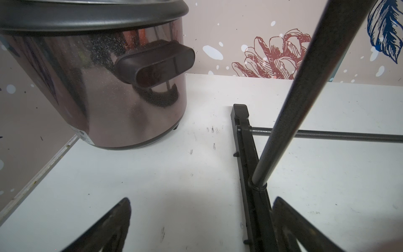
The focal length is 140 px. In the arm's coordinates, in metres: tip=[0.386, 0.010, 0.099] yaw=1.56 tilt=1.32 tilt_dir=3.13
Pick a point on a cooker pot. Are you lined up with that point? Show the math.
Cooker pot: pixel (97, 87)
Spot straight below the gripper: (199, 238)
Offset right in the image ≈ -0.100 m
Offset up in the image ≈ 0.086 m
Image right, in the arm's axes = (cos(yaw), sin(yaw)) = (cos(1.56), sin(1.56)) = (0.011, 1.000)
Image up, in the arm's axes = (-sin(yaw), cos(yaw)) = (-1.000, 0.011)
Move = offset right * image right + offset up * image up = -0.100 * (0.011, 1.000) + 0.086 * (-1.000, 0.011) = (-0.087, -0.099) m
Goal = tip + move = (0.386, 0.010) + (-0.087, -0.099) = (0.299, -0.089) m
Length of the move = sqrt((-0.087)^2 + (-0.099)^2) = 0.132 m
Lined up (within 0.02 m)? 0.132 >= 0.02, so no
